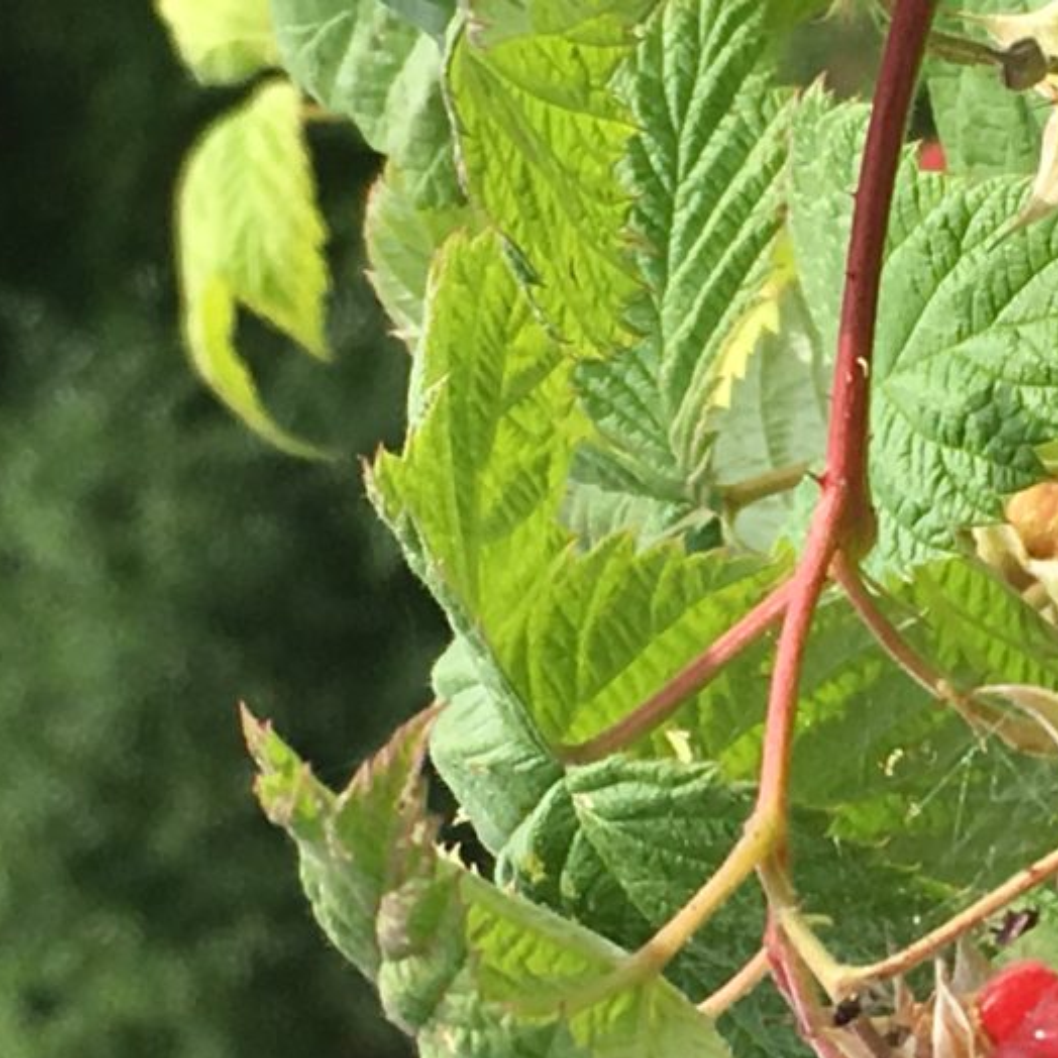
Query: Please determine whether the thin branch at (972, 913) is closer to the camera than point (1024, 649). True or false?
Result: true
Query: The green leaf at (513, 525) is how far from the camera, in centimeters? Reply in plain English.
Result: The depth of the green leaf at (513, 525) is 18.9cm.
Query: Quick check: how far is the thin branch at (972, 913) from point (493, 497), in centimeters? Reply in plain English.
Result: The thin branch at (972, 913) and point (493, 497) sit about 3.8cm from each other.
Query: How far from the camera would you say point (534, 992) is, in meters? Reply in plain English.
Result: The camera is separated from point (534, 992) by 0.180m.
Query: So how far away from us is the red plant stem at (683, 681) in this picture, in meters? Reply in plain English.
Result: In this image, the depth of the red plant stem at (683, 681) is roughly 0.184m.
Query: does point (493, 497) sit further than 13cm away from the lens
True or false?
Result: true
